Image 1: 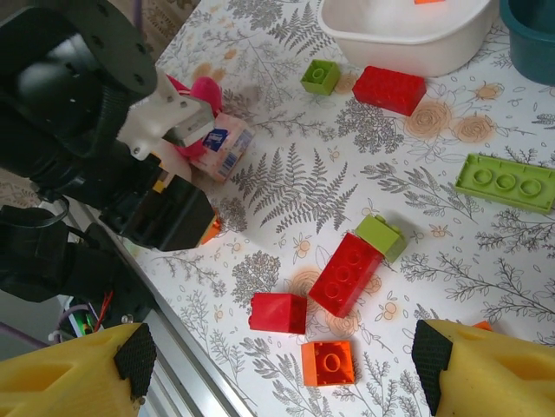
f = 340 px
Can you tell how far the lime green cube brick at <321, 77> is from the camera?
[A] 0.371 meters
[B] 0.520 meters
[A]
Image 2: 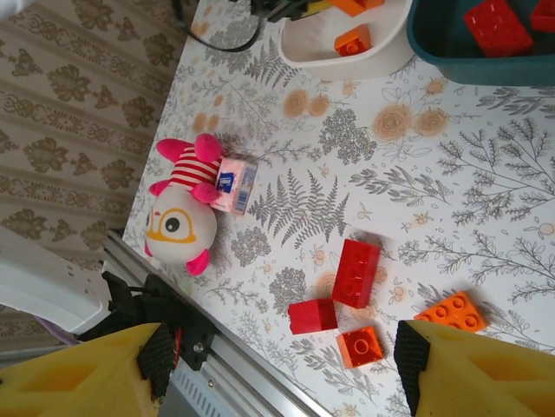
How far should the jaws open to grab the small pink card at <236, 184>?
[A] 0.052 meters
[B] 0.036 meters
[A]
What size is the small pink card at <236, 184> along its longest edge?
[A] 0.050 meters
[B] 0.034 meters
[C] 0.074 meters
[C]
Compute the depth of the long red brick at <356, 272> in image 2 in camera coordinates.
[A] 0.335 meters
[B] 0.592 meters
[A]
